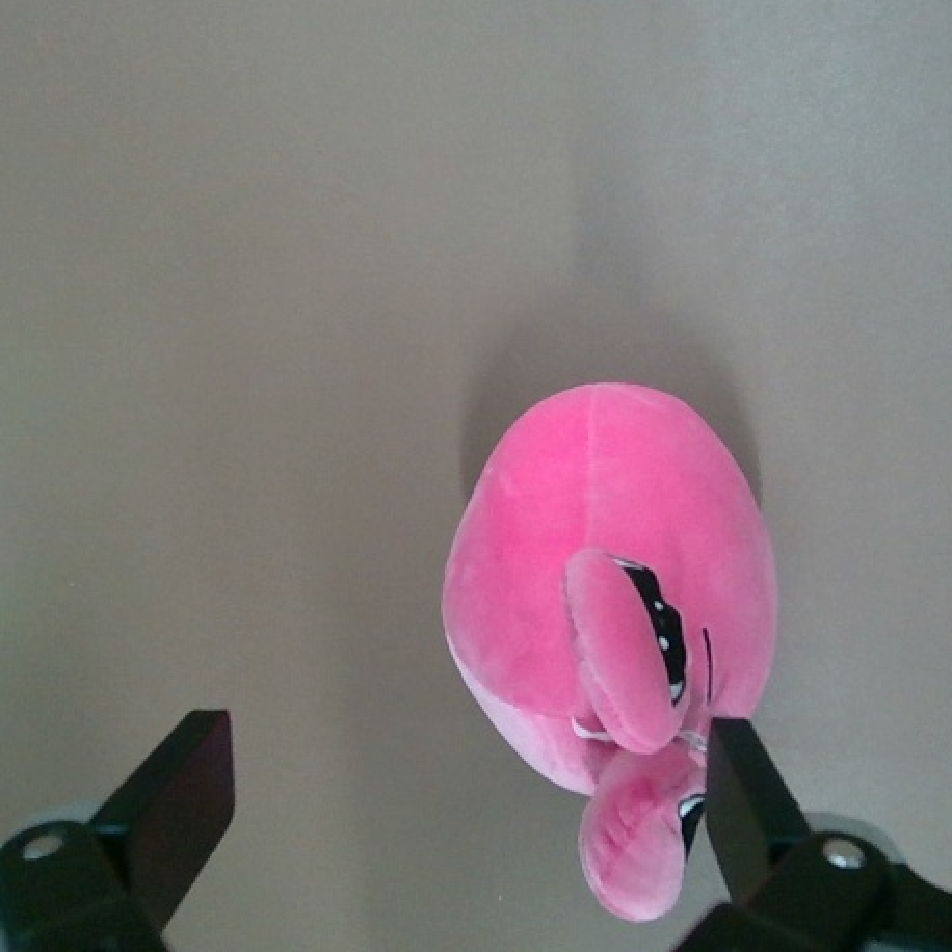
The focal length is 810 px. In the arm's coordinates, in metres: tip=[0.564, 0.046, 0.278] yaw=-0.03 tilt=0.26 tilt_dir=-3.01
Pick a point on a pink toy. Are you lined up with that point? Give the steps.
Pink toy: at (610, 597)
Where the gripper would land: (559, 627)
Offset right in the picture ≈ 0.015 m
Offset up in the picture ≈ 0.008 m
Picture right, in the arm's axes = (cos(yaw), sin(yaw)) = (cos(-0.03), sin(-0.03)) = (1.000, -0.030)
Picture up, in the arm's axes = (-sin(yaw), cos(yaw)) = (0.030, 1.000)
Move = offset right × picture right + offset up × picture up = 0.015 × (1.000, -0.030) + 0.008 × (0.030, 1.000) = (0.015, 0.008) m
New position = tip + move = (0.564, 0.046) + (0.015, 0.008) = (0.579, 0.054) m
Distance to move = √(0.015² + 0.008²) = 0.017 m
Lined up (within 0.02 m)? 0.017 < 0.02, so yes
